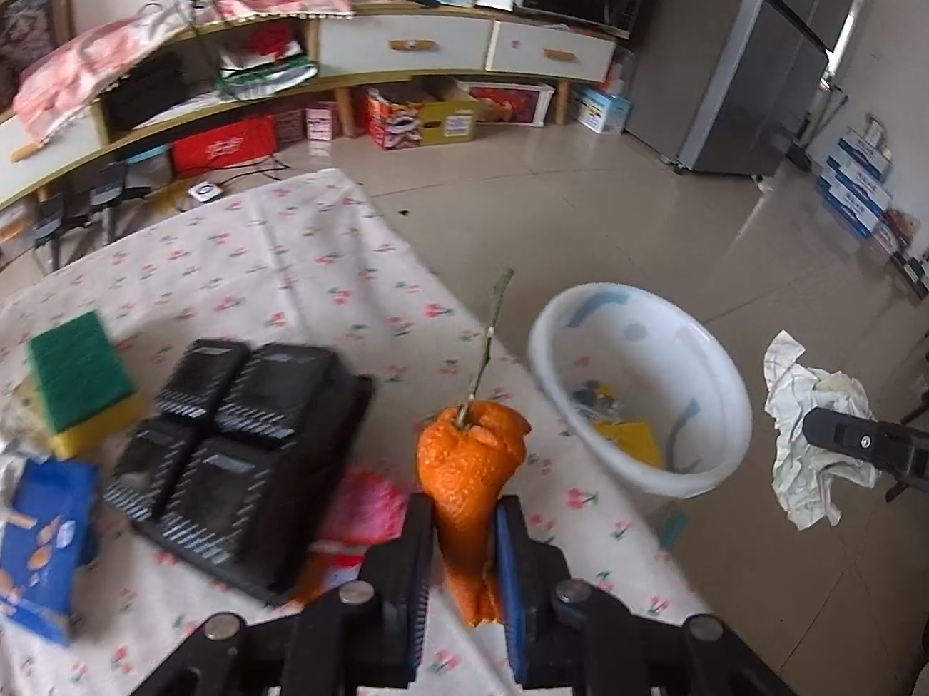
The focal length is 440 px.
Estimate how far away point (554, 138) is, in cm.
122.5
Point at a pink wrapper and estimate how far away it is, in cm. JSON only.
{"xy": [367, 508], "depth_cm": 16.7}
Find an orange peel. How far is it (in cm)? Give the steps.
Pixel: (471, 465)
Edges: (418, 436), (525, 454)
Span in the image = sqrt((525 - 418)^2 + (454 - 436)^2) = 109 px
Physical span ≈ 3.1 cm
Distance from the camera = focal length * physical span / span in the image = 440 * 3.1 / 109 = 12.5 cm
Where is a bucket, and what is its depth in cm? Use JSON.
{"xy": [717, 379], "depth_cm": 33.2}
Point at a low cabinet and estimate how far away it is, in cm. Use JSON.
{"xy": [410, 44], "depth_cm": 83.2}
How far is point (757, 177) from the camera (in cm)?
153.9
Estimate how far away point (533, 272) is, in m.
0.807
